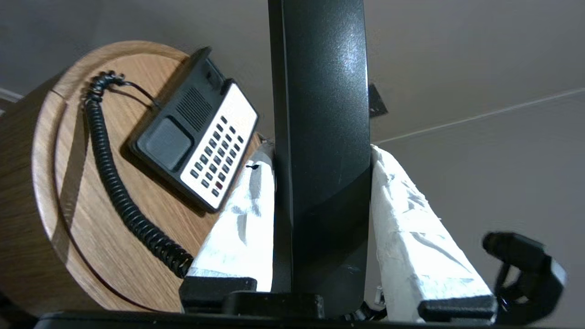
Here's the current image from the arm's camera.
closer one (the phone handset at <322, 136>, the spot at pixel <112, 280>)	phone handset at <322, 136>
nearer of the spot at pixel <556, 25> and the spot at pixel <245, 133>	spot at pixel <245, 133>
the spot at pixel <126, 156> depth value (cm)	36.9
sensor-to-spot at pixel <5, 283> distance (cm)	33.6
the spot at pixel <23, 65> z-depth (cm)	59.3
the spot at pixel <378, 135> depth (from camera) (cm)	109.2
